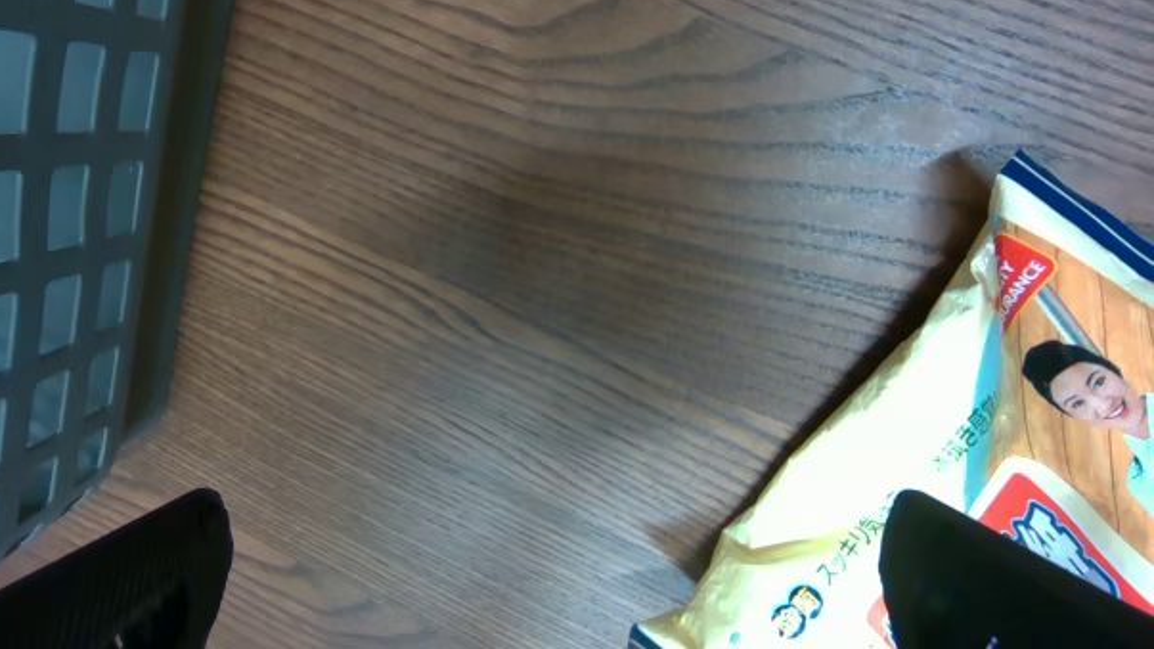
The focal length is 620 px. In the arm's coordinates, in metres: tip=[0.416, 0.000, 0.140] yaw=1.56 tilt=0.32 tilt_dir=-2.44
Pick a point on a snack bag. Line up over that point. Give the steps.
Snack bag: at (998, 416)
Spot straight below the gripper: (623, 315)
Error right in the image ~ 0.114 m
Error up in the image ~ -0.016 m
Image right, in the arm's axes = (cos(yaw), sin(yaw)) = (cos(1.56), sin(1.56)) = (0.011, 1.000)
Image up, in the arm's axes = (-sin(yaw), cos(yaw)) = (-1.000, 0.011)
Move = error right * image right + error up * image up = 0.114 * (0.011, 1.000) + (-0.016) * (-1.000, 0.011) = (0.017, 0.114) m
New position = tip + move = (0.416, 0.000) + (0.017, 0.114) = (0.433, 0.114) m
Distance to move = sqrt(0.017**2 + 0.114**2) = 0.115 m
Already lined up (within 0.02 m)? 0.115 >= 0.02, so no
